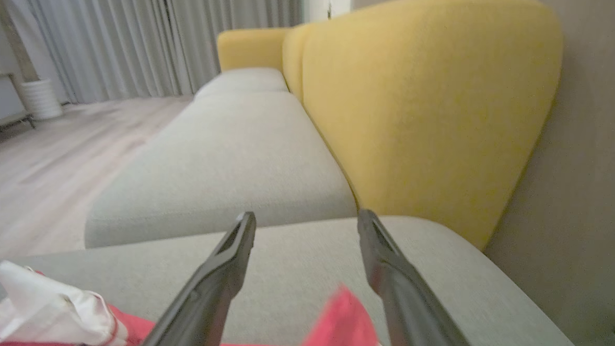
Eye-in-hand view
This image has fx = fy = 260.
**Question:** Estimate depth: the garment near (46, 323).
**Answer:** 18.3 cm

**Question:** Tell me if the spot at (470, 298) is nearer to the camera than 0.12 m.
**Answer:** no

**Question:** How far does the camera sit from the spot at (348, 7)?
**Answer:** 153.3 cm

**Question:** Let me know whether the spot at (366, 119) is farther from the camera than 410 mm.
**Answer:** yes

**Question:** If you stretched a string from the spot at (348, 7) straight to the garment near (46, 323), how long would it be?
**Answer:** 176.7 cm

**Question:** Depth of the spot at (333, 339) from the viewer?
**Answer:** 19.6 cm

